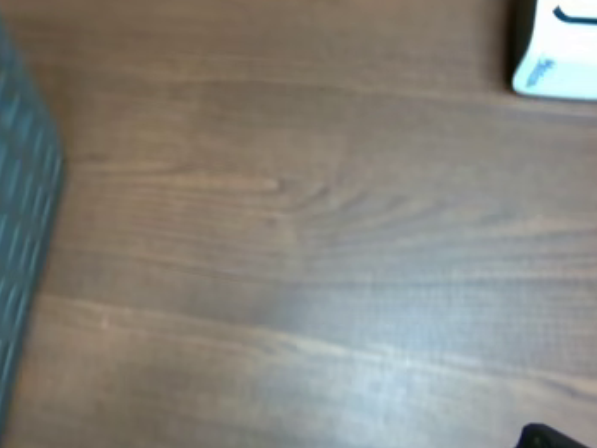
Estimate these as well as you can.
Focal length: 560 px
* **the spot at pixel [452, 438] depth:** 0.40 m
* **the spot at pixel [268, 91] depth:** 0.48 m
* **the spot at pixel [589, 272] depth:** 0.44 m
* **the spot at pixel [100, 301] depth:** 0.42 m
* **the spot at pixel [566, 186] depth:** 0.46 m
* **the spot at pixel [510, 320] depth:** 0.43 m
